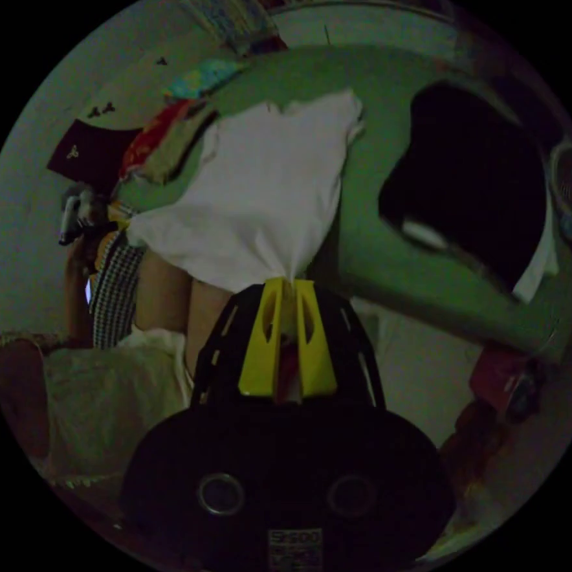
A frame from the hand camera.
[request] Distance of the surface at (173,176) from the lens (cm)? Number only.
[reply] 56.0
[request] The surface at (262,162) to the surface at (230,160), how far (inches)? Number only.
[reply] 4.9
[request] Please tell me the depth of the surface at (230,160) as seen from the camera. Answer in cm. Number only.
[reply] 43.1
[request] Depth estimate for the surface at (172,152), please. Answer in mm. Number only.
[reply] 536
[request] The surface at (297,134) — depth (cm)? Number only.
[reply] 35.5
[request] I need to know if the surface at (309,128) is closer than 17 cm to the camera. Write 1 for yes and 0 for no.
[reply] 0
